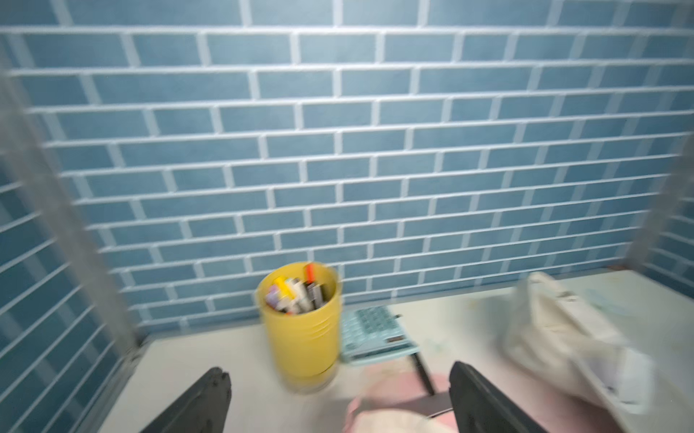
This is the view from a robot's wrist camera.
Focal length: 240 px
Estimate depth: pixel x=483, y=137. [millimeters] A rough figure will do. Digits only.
437
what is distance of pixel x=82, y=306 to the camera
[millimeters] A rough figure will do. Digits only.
391
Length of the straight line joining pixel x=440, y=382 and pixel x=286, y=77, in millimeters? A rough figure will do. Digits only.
477
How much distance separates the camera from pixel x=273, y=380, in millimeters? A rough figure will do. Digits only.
382
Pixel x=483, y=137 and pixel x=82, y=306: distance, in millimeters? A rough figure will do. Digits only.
729
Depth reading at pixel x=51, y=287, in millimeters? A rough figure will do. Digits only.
351
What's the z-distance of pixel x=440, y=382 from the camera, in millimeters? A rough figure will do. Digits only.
371
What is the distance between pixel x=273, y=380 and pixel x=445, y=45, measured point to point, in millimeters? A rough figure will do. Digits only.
545
